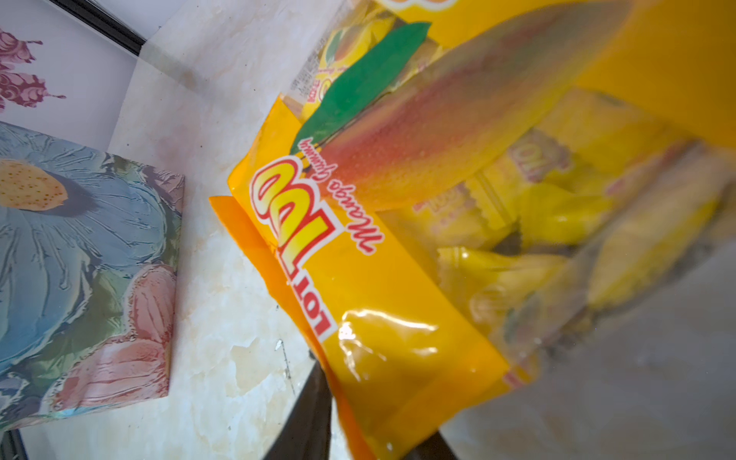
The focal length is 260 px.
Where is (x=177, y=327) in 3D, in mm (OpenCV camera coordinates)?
(-161, 92, 231)

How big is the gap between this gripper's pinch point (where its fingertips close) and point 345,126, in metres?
0.100

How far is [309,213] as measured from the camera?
0.111m

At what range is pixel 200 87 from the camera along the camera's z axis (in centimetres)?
33.5

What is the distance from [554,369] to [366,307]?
0.071 m

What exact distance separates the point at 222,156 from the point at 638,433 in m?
0.310

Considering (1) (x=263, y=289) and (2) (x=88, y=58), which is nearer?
(1) (x=263, y=289)

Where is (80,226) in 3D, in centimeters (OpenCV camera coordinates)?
(-19.7, 0.6, 18.4)

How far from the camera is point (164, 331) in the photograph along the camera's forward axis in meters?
0.224

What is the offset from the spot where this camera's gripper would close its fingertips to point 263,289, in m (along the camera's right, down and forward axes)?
(-0.066, -0.003, 0.088)

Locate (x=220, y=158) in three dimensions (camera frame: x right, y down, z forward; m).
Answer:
(-0.138, -0.056, 0.261)

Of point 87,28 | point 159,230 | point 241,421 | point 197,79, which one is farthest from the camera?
point 87,28

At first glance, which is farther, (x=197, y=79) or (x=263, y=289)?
(x=197, y=79)

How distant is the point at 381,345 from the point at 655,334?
0.086 m

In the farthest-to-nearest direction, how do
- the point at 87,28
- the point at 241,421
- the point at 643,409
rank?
the point at 87,28 > the point at 241,421 > the point at 643,409

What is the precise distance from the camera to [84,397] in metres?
0.177

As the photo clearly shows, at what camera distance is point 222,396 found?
18.0cm

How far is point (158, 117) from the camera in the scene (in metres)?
0.399

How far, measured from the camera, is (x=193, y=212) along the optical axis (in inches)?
10.48

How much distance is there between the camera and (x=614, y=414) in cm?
8.2

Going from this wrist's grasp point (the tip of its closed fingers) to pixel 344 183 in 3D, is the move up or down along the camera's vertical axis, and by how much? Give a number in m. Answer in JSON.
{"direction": "up", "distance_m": 0.064}

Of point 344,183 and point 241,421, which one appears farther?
point 241,421

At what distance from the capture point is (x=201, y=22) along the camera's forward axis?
1.306 feet

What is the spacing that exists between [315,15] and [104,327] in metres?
0.283

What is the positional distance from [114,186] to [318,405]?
258 mm

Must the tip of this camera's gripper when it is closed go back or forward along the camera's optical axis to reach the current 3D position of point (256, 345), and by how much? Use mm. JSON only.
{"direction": "forward", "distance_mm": 80}

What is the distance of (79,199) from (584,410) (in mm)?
308
